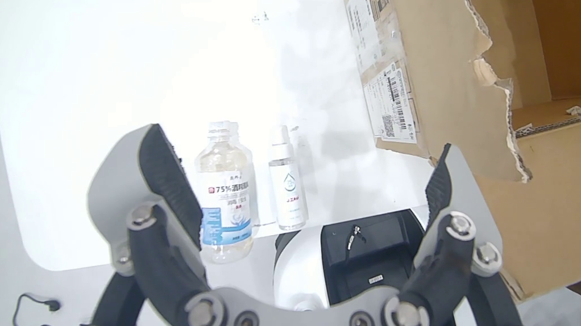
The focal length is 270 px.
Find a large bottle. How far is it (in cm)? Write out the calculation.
Pixel: (222, 164)
Edges: (219, 122), (225, 263)
Size in pixels = √((225 − 219)² + (263 − 122)²) = 141 px
Real size ≈ 18.2 cm
Distance = focal length × real size / size in pixels = 270 × 18.2 / 141 = 34.9 cm
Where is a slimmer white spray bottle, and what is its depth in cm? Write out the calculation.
Pixel: (287, 192)
Edges: (277, 126), (294, 230)
Size in pixels = √((294 − 277)² + (230 − 126)²) = 105 px
Real size ≈ 14.4 cm
Distance = focal length × real size / size in pixels = 270 × 14.4 / 105 = 37.0 cm
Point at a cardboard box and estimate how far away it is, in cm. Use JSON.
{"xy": [556, 8], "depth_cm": 36.9}
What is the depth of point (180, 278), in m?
0.068
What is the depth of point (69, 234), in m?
0.381
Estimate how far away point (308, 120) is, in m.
0.400
